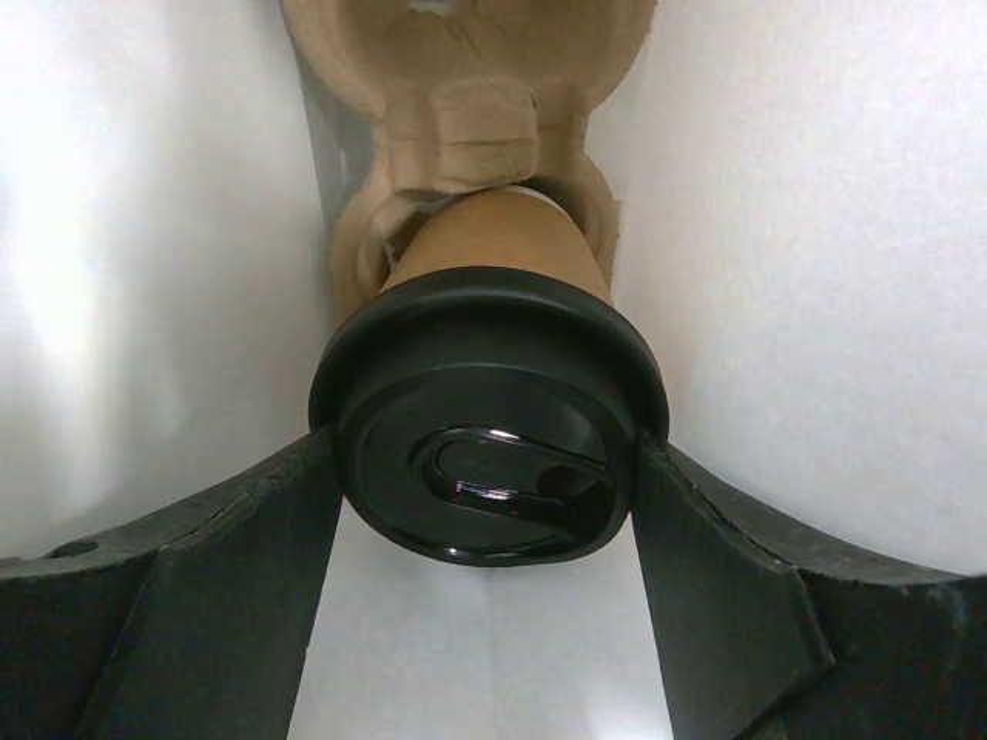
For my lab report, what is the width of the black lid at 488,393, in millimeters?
about 75 mm
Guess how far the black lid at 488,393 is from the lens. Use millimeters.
about 126 mm
